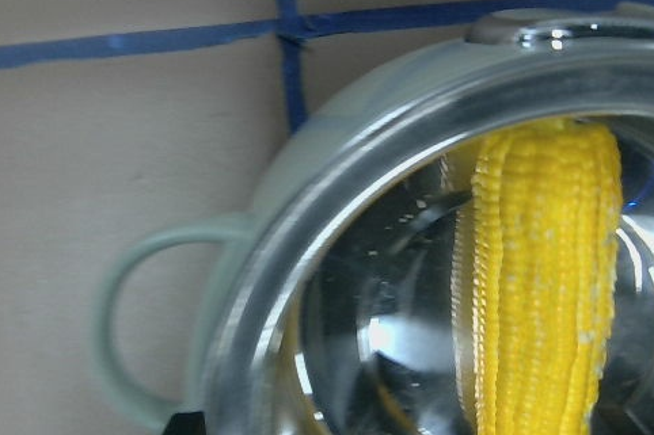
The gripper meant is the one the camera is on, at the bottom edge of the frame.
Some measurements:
- From where the fingers are now, what move reaches the corn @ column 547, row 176? Give all three directions. Use a full sentence.
- The TCP reaches the corn after a tool-frame translation of 2.0 in right, 2.3 in up and 1.9 in forward.
